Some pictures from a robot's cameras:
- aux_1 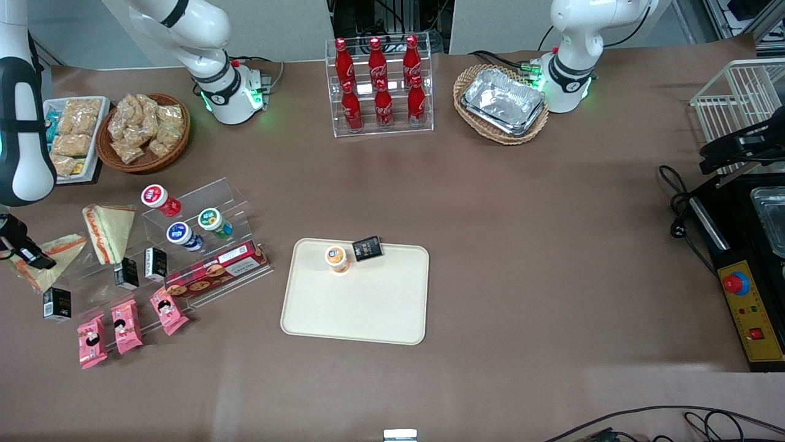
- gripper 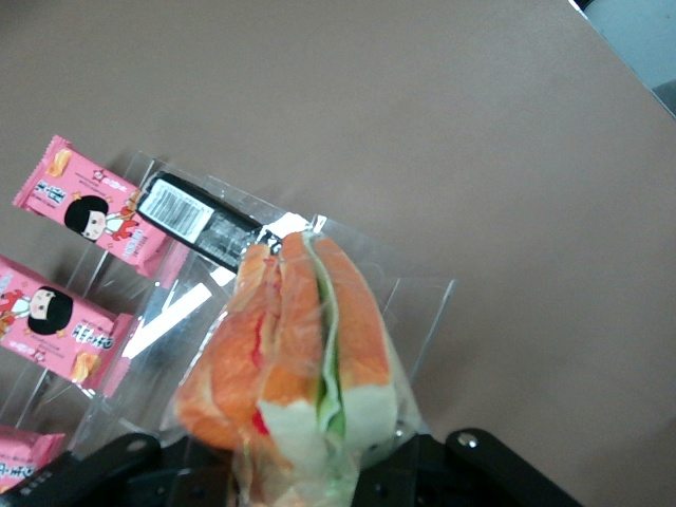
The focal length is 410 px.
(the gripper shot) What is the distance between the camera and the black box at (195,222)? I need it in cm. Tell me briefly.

Looks like 20.2 cm.

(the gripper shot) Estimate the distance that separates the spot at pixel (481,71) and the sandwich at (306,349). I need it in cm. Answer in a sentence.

They're about 34.4 cm apart.

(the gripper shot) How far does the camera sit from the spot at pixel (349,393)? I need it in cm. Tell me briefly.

9.4 cm from the camera.

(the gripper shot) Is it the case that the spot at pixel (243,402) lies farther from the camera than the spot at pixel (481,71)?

no

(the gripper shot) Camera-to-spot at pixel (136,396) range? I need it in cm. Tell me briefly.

33.2 cm or so.

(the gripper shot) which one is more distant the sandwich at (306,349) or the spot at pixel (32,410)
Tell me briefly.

The spot at pixel (32,410), I'd say.

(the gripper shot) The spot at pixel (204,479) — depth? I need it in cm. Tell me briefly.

Approximately 8.2 cm.

